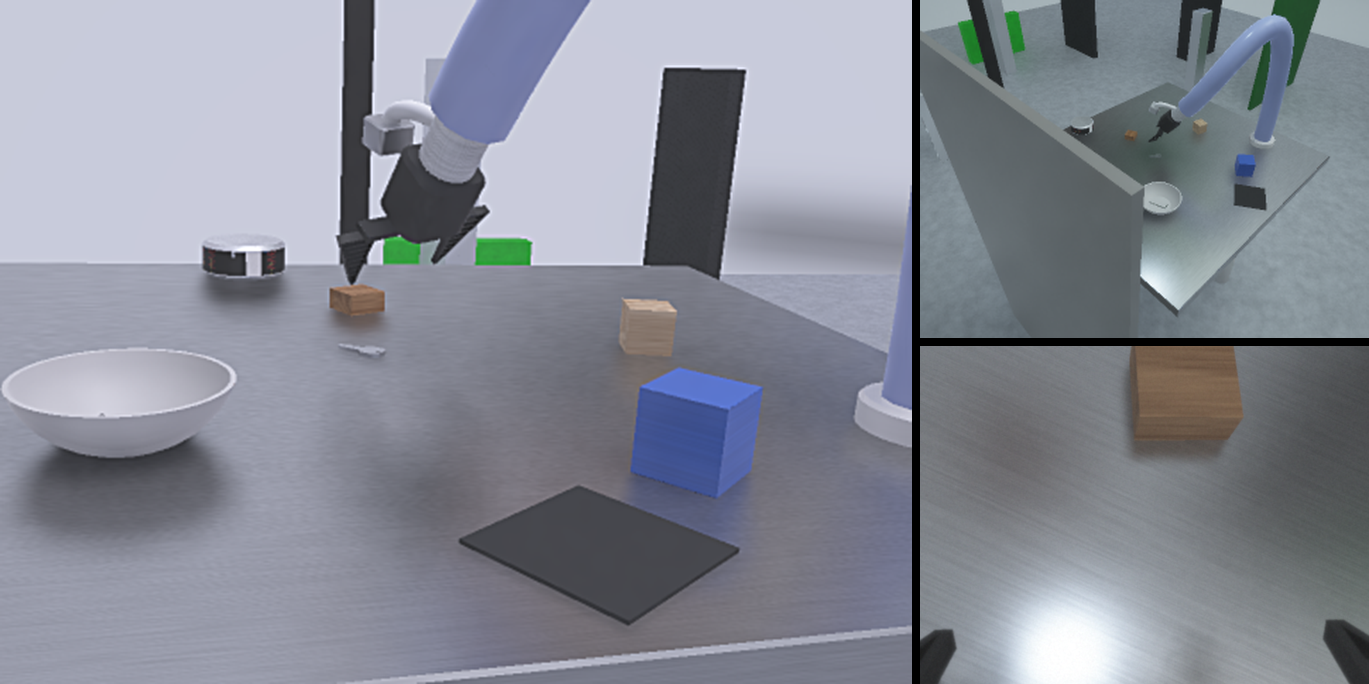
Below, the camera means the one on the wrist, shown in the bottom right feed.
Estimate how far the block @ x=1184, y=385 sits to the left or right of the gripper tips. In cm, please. 1.7 centimetres to the right
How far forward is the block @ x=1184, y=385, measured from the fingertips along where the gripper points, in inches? 3.3 inches
